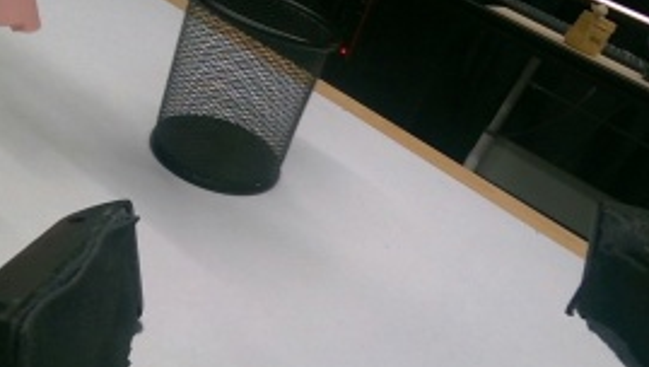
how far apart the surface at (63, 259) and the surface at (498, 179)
about 1.825 metres
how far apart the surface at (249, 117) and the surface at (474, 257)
about 0.181 metres
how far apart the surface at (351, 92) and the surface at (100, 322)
about 2.016 metres
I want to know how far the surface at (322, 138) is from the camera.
about 0.421 metres
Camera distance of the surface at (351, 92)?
about 2.051 metres
